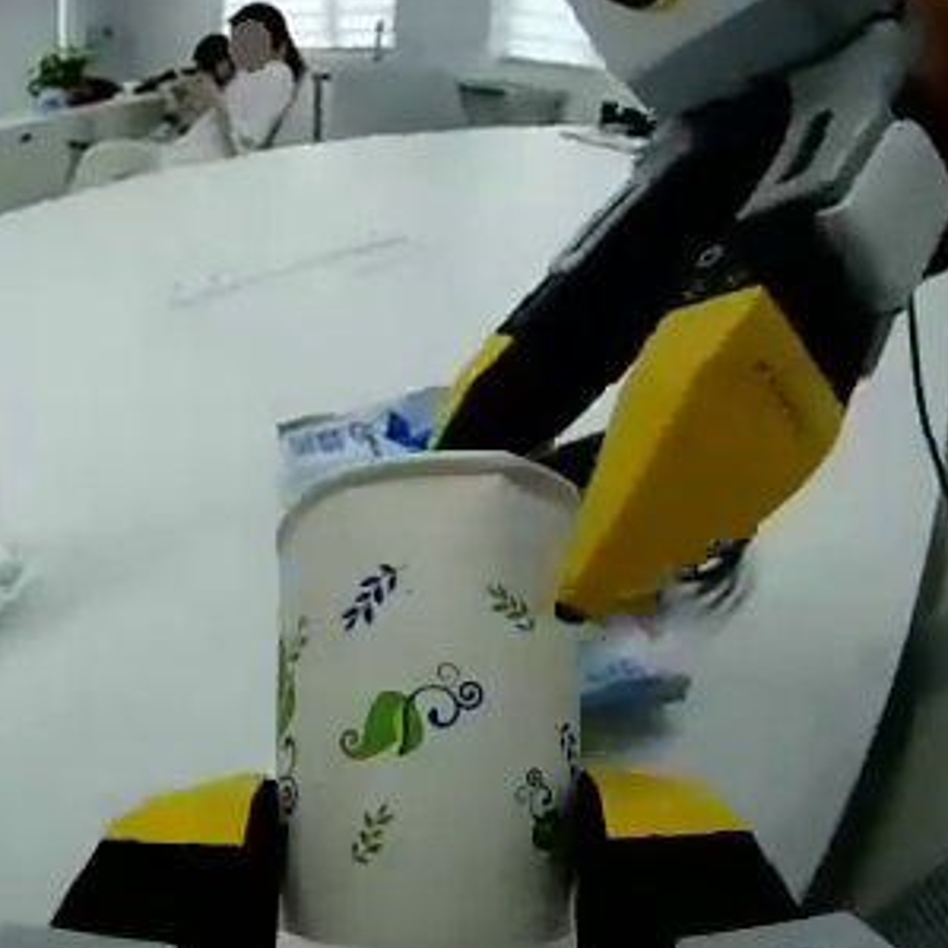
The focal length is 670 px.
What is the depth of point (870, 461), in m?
0.394
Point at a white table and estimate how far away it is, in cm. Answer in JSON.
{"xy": [150, 518], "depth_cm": 31.9}
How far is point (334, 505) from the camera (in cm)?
11.9
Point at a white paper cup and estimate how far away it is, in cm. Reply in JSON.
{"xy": [429, 695], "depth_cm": 10.0}
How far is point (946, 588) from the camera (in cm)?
30.4
